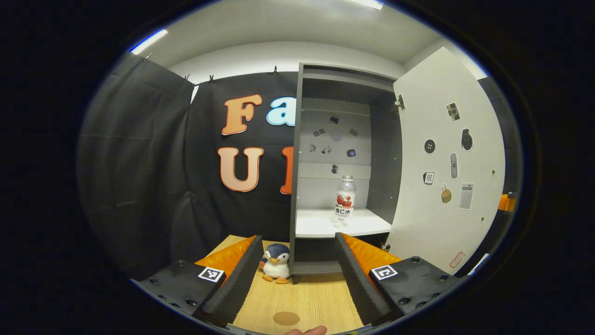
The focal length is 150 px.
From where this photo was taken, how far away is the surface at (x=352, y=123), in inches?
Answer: Roughly 28.9 in.
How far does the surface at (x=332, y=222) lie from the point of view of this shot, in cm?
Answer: Roughly 54.6 cm.
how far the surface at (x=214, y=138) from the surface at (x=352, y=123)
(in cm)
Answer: Roughly 93.1 cm.
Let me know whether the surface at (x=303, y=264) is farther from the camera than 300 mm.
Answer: Yep.
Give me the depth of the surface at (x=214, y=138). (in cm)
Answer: Roughly 96.0 cm.
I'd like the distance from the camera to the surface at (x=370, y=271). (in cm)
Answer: Roughly 6.4 cm.
